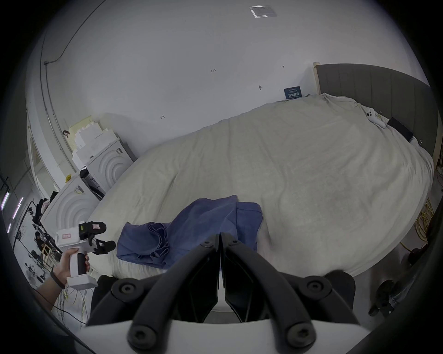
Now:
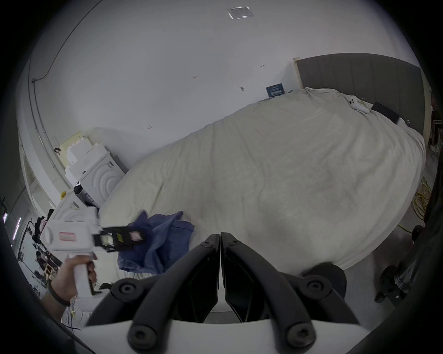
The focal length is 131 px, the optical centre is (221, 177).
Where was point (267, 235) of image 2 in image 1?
[286, 239]
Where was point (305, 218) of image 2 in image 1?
[323, 225]
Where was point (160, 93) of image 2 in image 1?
[176, 84]
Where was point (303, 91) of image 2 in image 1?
[320, 96]
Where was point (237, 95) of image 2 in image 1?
[255, 93]
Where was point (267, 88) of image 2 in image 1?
[285, 90]
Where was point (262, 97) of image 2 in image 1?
[280, 98]
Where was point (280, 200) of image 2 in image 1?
[300, 205]
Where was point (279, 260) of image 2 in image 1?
[297, 265]
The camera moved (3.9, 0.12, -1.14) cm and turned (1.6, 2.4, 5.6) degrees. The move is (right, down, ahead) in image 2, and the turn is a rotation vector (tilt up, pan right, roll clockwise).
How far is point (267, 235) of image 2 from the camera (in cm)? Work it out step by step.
Same point in image 1: (286, 239)
Lens distortion: too large to triangulate
Estimated depth ≈ 22.4 cm
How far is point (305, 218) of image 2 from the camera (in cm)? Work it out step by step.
Same point in image 1: (323, 225)
Lens distortion: too large to triangulate
Estimated depth ≈ 21.1 cm
